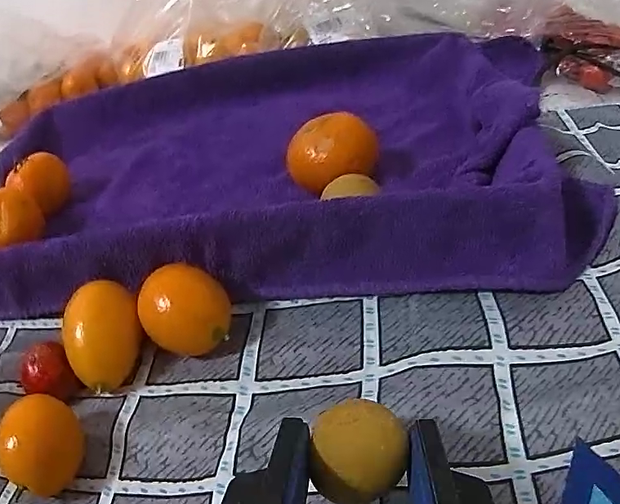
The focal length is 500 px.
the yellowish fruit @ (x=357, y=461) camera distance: 10.3 cm.
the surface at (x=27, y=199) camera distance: 24.4 cm.
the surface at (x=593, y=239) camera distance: 17.8 cm.
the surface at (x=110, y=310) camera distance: 17.0 cm.
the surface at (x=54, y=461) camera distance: 13.2 cm.
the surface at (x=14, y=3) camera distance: 50.4 cm.
